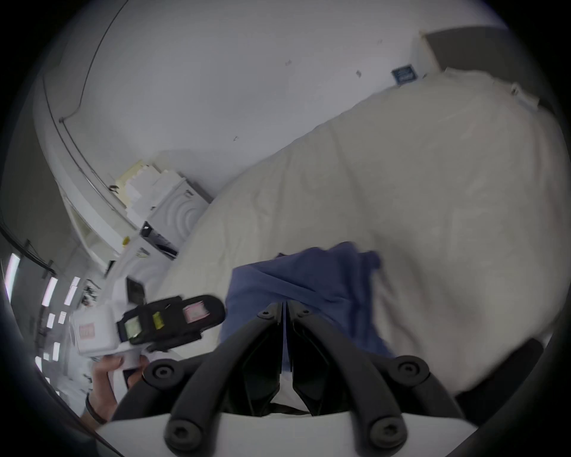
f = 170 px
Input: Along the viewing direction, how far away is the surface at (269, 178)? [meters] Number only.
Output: 0.71
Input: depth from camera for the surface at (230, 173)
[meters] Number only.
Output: 1.36
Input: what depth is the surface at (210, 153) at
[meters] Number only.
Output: 1.25
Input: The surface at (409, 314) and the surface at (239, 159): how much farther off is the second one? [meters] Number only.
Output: 1.13
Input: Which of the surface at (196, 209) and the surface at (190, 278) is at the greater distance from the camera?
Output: surface at (196, 209)
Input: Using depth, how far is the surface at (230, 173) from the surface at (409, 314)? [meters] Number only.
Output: 1.48
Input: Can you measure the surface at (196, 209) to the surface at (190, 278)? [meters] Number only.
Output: 0.95
